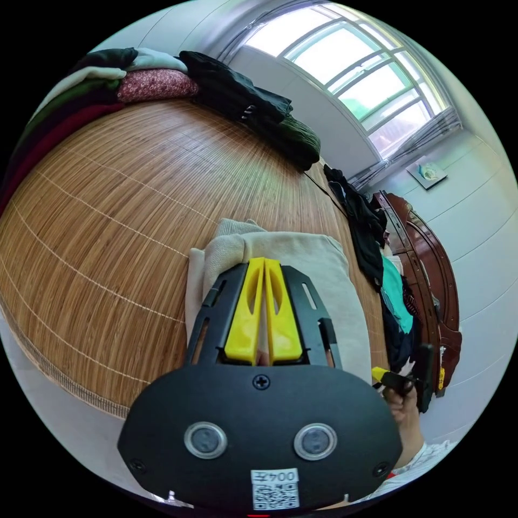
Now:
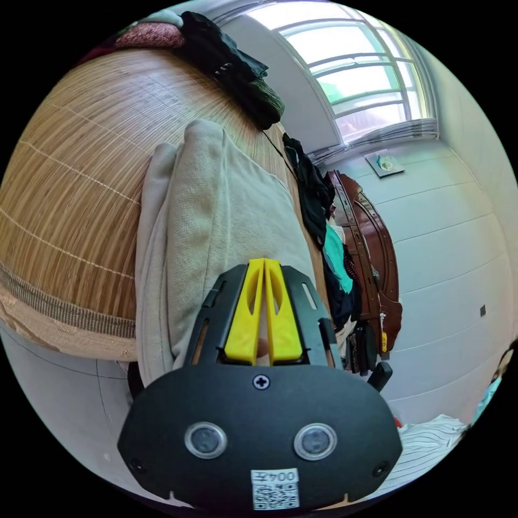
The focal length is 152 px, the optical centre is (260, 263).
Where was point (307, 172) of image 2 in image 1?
[356, 206]
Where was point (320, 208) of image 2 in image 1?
[375, 243]
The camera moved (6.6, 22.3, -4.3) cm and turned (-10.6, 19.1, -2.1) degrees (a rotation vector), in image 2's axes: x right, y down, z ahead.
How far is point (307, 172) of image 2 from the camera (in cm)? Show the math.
Match in image 1: (356, 206)
Lens distortion: too large to triangulate
Depth ≈ 167.6 cm
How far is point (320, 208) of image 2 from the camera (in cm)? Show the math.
Match in image 1: (375, 243)
Lens distortion: too large to triangulate
Depth ≈ 176.9 cm
